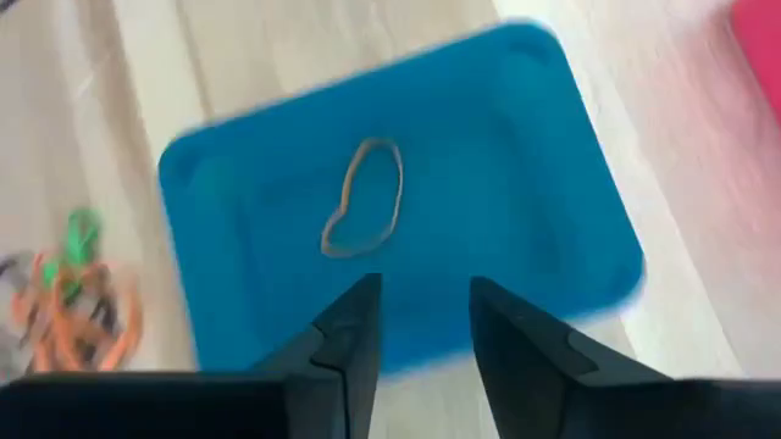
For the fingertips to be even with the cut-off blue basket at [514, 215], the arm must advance 11.4 cm.
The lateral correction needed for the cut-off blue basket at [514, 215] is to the right.
